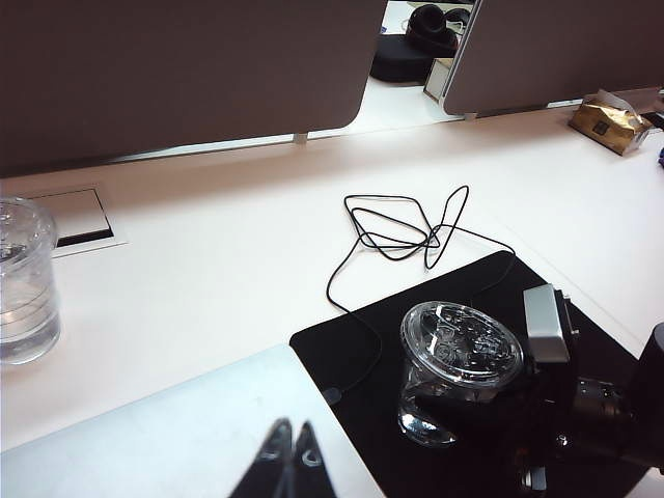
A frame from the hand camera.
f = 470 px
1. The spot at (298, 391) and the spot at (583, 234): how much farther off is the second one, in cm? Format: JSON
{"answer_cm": 32.8}
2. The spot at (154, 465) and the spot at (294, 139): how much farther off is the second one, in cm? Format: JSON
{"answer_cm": 42.8}
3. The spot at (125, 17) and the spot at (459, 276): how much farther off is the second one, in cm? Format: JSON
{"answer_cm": 10.2}
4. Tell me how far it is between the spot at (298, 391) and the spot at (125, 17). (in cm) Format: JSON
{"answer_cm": 43.1}
